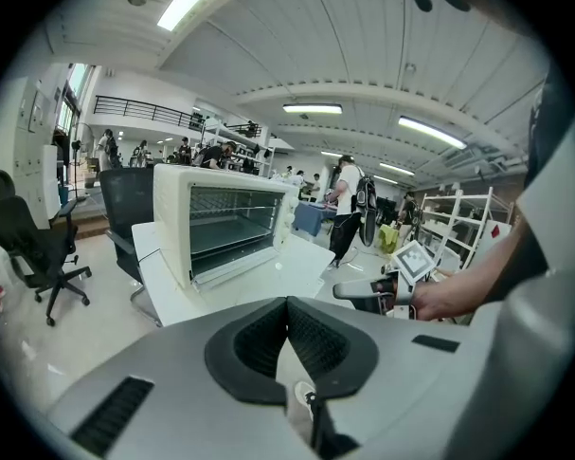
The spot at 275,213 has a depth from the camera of 52.6 cm.
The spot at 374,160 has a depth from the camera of 443.5 cm.
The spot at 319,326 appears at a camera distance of 7.2 cm.
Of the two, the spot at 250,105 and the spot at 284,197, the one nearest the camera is the spot at 284,197.
